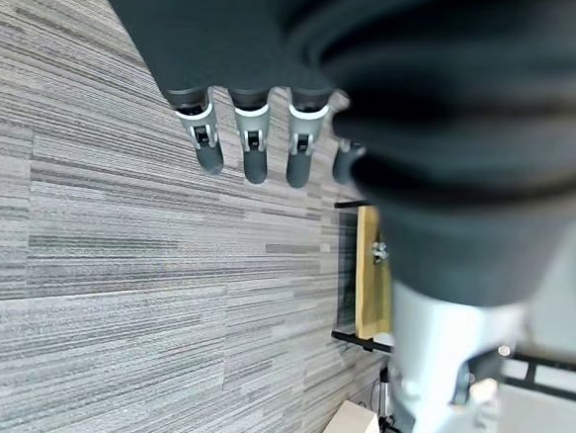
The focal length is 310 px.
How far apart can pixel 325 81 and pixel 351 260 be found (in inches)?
52.05

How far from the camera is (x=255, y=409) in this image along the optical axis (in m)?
0.913

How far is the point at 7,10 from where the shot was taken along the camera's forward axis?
0.522 metres

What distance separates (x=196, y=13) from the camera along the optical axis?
65mm

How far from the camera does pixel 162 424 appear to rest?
70.6 centimetres

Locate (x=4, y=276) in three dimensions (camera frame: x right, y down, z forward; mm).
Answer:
(-465, 99, 516)

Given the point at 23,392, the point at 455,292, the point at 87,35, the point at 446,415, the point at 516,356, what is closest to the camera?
the point at 455,292

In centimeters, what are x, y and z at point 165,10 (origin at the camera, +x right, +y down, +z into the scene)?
(-2.5, -4.2, 6.6)

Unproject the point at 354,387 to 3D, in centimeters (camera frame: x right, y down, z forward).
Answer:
(30.0, 77.1, 134.8)

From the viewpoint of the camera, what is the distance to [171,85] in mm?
92

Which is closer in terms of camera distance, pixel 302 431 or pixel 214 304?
pixel 214 304

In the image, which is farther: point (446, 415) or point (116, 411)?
point (116, 411)

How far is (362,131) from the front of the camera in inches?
2.74

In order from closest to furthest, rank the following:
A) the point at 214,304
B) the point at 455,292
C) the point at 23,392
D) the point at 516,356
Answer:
1. the point at 455,292
2. the point at 23,392
3. the point at 214,304
4. the point at 516,356

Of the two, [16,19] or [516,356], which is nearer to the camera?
[16,19]

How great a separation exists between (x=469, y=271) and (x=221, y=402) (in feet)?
3.050

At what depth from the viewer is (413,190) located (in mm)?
70

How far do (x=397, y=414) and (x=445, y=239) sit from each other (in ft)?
0.417

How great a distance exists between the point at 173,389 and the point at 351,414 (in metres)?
0.794

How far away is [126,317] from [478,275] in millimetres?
728

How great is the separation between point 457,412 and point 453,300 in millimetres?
102

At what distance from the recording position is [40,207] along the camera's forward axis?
55.4cm

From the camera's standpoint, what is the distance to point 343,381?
128.3 cm
